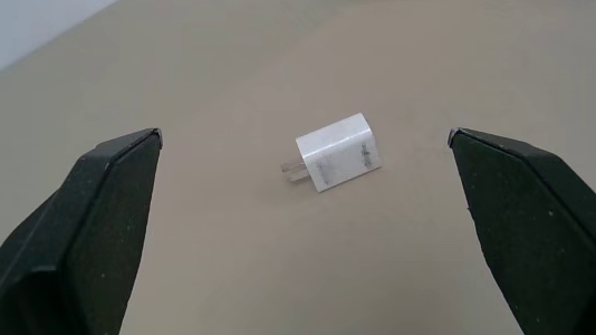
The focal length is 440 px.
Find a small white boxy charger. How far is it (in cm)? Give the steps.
Pixel: (340, 151)
Endpoints: (318, 129), (340, 183)
Size in pixels = sqrt((340 - 318)^2 + (183 - 129)^2) = 58 px
Actual size: about 3.5 cm
Depth = focal length * actual size / size in pixels = 440 * 3.5 / 58 = 26.6 cm
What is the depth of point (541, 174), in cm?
7.1
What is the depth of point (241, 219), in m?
0.279
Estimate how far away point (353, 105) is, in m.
0.319
